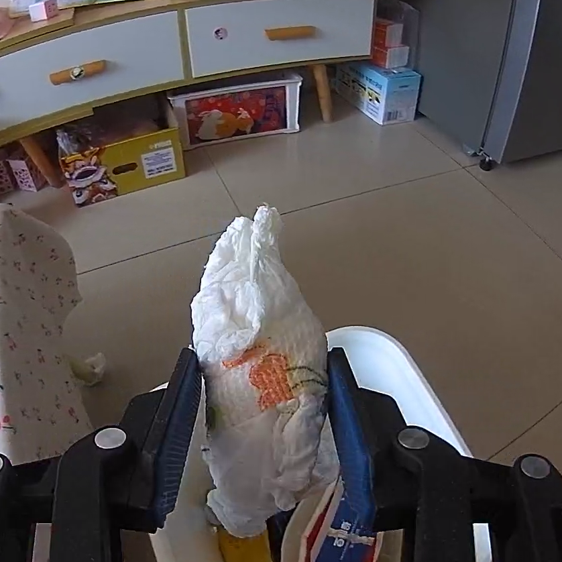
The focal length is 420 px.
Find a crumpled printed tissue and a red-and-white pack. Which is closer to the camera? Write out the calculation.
Crumpled printed tissue: pixel (257, 358), depth ≈ 10.4 cm
Red-and-white pack: pixel (324, 552), depth ≈ 32.4 cm
Compare the depths: 10.4 < 32.4
Closer: crumpled printed tissue
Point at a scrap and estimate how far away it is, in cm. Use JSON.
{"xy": [90, 367], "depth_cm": 56.4}
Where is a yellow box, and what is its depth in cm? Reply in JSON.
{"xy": [244, 556], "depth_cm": 35.9}
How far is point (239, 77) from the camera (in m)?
0.958
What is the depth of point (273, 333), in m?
0.108
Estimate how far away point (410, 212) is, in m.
0.842
